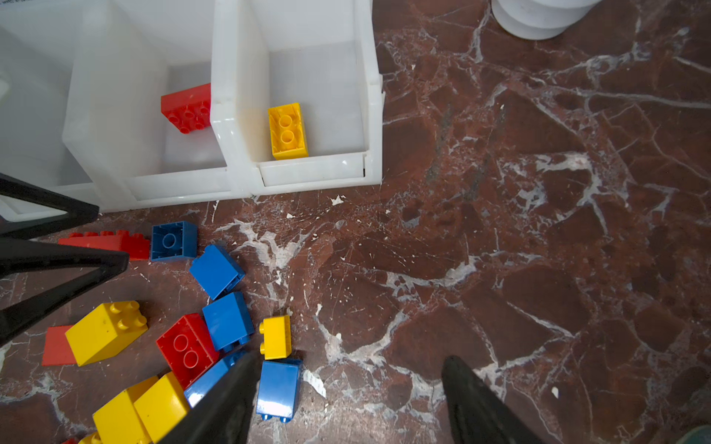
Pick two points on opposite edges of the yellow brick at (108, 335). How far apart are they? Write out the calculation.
Real size ≈ 4.3 cm
Edge pixels: (90, 311), (121, 351)
Size in the image = √((121 - 90)² + (351 - 311)²) = 51 px
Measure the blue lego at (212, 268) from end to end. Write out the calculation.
Real size ≈ 4.2 cm
Edge pixels: (201, 255), (231, 289)
Size in the image = √((231 - 201)² + (289 - 255)²) = 45 px
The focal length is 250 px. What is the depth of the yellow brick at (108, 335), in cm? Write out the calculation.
Distance = focal length · real size / size in the image = 250 · 4.3 / 51 = 21.1 cm
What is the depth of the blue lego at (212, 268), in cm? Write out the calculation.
Distance = focal length · real size / size in the image = 250 · 4.2 / 45 = 23.3 cm
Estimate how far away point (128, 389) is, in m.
0.205
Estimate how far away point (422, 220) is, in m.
0.245
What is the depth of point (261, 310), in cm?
23.9
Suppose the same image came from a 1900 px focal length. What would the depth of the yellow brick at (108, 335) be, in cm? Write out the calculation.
Distance = focal length · real size / size in the image = 1900 · 4.3 / 51 = 160.2 cm
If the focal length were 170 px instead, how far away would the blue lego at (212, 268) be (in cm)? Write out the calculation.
Distance = focal length · real size / size in the image = 170 · 4.2 / 45 = 15.9 cm
